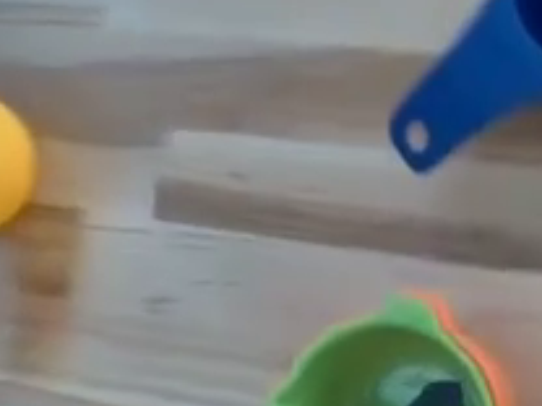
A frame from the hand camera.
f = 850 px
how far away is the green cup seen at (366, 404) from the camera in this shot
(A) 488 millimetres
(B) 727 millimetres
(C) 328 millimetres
(C)
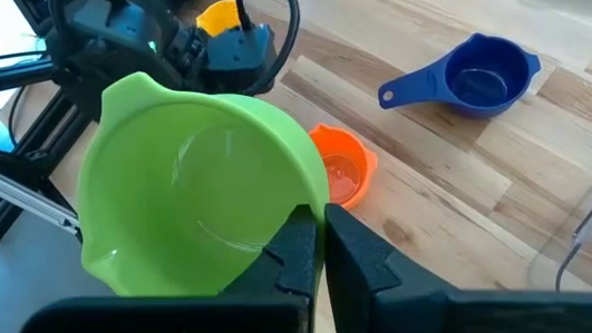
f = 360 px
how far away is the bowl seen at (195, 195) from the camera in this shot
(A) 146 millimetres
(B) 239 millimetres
(A)
